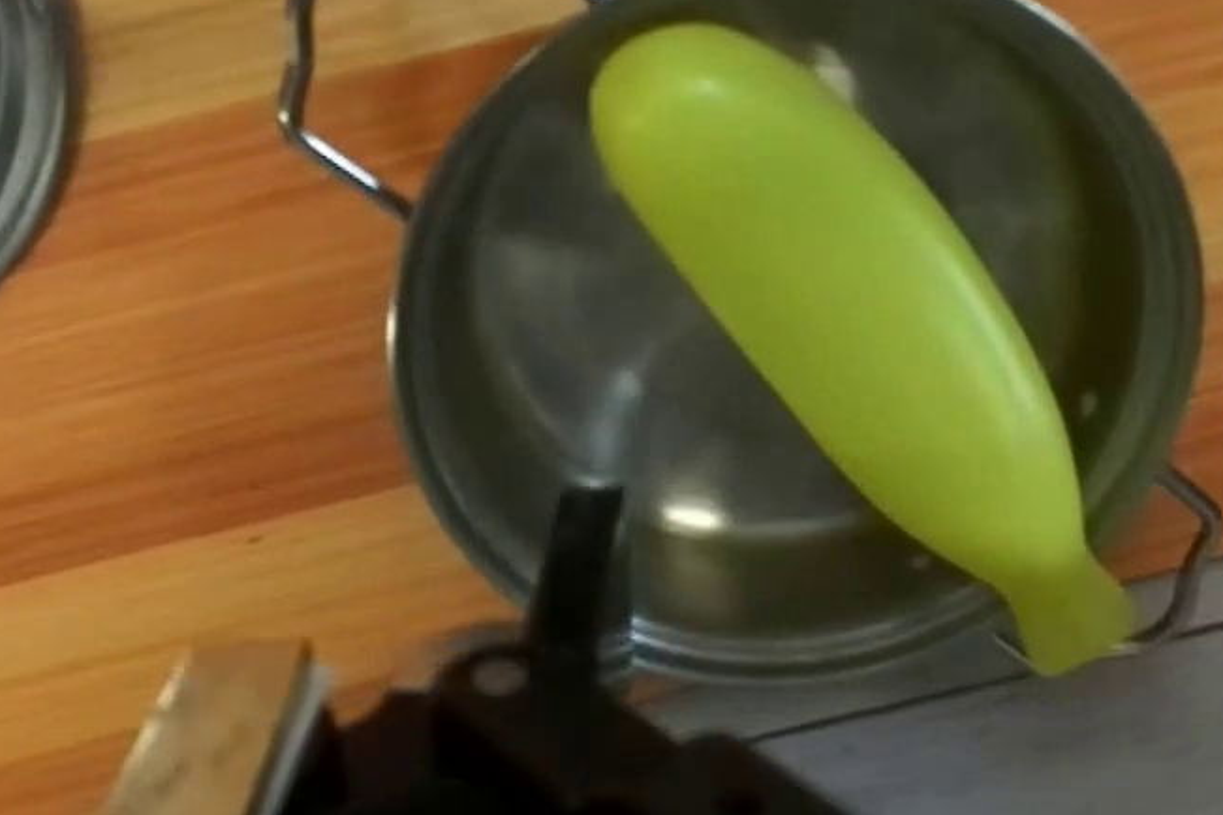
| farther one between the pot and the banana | the pot |
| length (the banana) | 102 millimeters |
